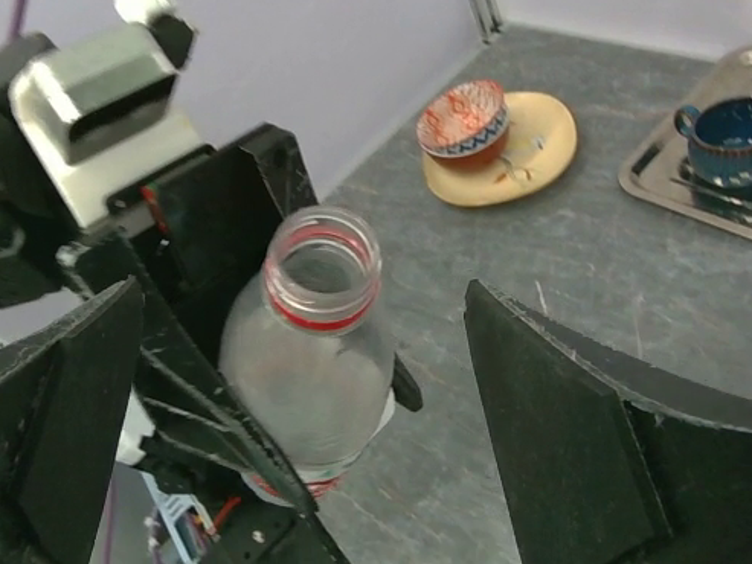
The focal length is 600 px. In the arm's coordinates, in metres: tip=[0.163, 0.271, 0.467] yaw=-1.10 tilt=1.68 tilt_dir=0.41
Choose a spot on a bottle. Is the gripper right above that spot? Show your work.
Bottle: pixel (308, 348)
Going straight down, the gripper lands at: (317, 311)
Gap right in the image ≈ -0.020 m
Gap up in the image ≈ 0.017 m (measured in the arm's xy plane; from this camera angle, the point appears below the landing spot)
Image right, in the arm's axes = (cos(yaw), sin(yaw)) = (cos(-1.10), sin(-1.10)) = (0.454, -0.891)
Image up, in the arm's axes = (-sin(yaw), cos(yaw)) = (0.891, 0.454)
Move = gap right × image right + gap up × image up = -0.020 × (0.454, -0.891) + 0.017 × (0.891, 0.454) = (0.006, 0.026) m
Goal = tip + move = (0.163, 0.271) + (0.006, 0.026) = (0.169, 0.297) m
Length of the move = √(0.006² + 0.026²) = 0.027 m
Lined up (within 0.02 m)? 0.027 ≥ 0.02, so no
